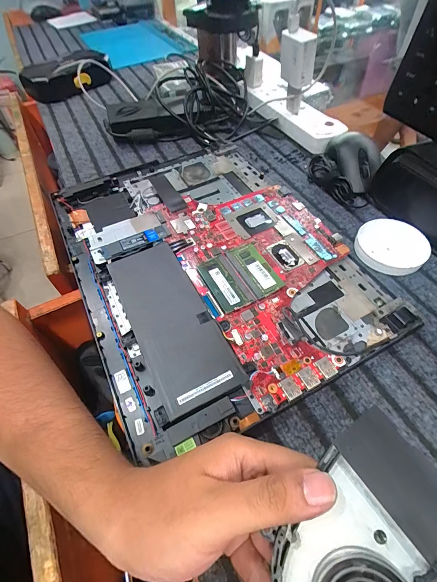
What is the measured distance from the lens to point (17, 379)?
0.719ft

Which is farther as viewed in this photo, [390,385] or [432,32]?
[432,32]

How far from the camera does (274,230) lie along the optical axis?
360 millimetres

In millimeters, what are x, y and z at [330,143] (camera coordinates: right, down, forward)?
(170, -224, 452)

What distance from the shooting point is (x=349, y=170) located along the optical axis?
1.373 feet

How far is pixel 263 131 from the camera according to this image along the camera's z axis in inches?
20.45

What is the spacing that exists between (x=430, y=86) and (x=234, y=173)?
246 millimetres

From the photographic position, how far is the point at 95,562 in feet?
0.83

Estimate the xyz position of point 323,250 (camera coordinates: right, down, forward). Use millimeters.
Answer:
(119, -46, 338)

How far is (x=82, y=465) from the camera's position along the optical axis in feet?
0.59

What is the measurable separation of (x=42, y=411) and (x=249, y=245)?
0.822 feet

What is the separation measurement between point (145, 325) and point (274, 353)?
124mm

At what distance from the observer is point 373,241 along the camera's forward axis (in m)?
0.36

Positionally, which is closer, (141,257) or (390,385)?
(390,385)

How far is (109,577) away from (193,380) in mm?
194

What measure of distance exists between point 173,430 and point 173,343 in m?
0.07

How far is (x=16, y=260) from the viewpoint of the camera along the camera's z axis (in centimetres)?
139.0

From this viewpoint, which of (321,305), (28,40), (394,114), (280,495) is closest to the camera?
(280,495)

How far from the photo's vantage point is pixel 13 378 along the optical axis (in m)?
0.22

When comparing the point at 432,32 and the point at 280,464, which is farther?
the point at 432,32

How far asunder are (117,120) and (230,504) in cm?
58.2

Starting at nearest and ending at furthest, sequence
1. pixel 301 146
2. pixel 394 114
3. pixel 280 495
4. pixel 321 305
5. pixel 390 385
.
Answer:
pixel 280 495 < pixel 390 385 < pixel 321 305 < pixel 394 114 < pixel 301 146

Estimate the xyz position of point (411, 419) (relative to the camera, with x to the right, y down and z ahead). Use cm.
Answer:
(16.3, 10.9, 25.2)
